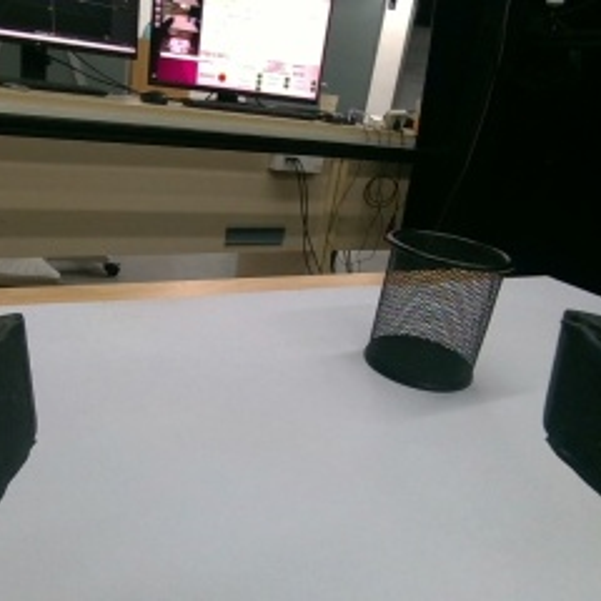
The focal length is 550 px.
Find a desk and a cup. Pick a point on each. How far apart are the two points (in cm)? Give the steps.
Desk: pixel (113, 176), depth ≈ 147.6 cm
Cup: pixel (436, 306), depth ≈ 37.2 cm
Gap in the image plane ≈ 57.3 cm
Depth gap = 147.6 - 37.2 = 110.4 cm
Distance = √(gap in the image plane² + depth gap²) = √(57.3² + 110.4²) = 124.4 cm
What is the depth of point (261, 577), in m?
0.222
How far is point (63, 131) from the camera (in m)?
1.086
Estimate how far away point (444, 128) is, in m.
1.529
